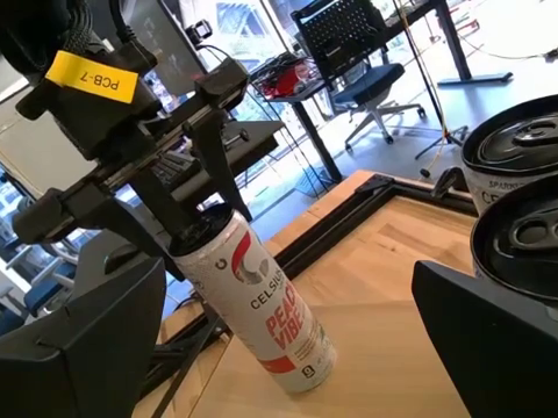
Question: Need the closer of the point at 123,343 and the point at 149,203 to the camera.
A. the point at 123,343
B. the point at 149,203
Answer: A. the point at 123,343

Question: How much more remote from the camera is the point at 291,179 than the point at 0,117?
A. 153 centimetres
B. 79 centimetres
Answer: B. 79 centimetres

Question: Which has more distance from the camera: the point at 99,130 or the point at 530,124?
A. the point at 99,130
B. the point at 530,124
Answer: A. the point at 99,130

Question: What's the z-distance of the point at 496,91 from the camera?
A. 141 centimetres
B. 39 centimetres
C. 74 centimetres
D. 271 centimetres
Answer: D. 271 centimetres

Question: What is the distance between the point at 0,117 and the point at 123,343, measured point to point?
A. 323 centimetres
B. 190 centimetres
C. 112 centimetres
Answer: A. 323 centimetres

